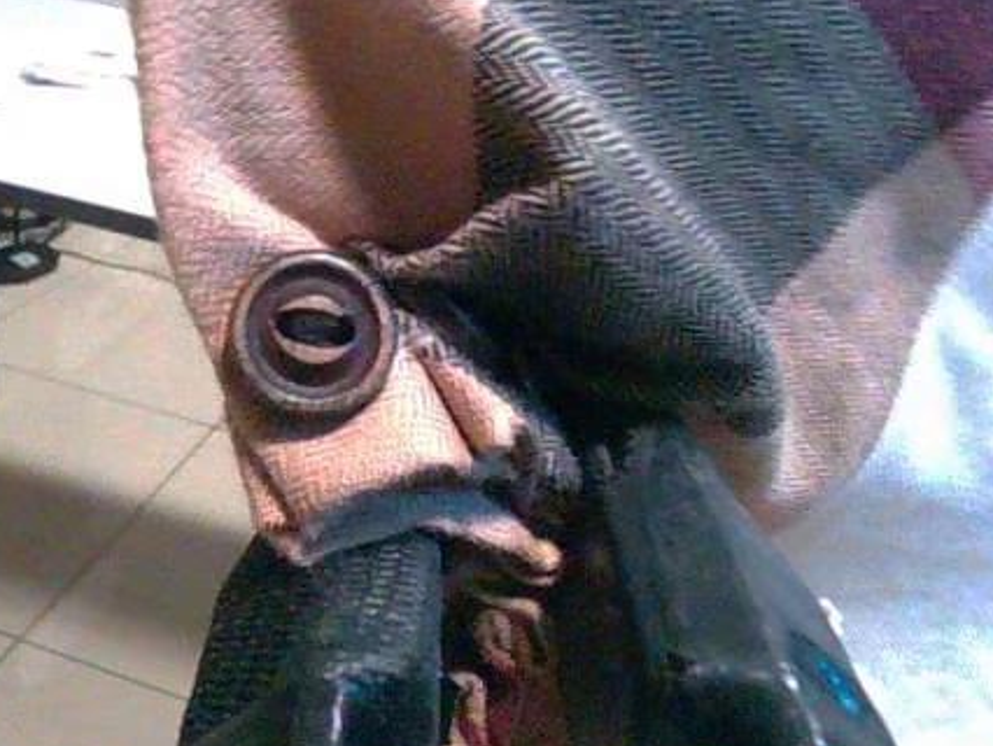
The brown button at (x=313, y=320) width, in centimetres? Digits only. 1.2
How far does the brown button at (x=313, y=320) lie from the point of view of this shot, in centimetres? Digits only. 7.0
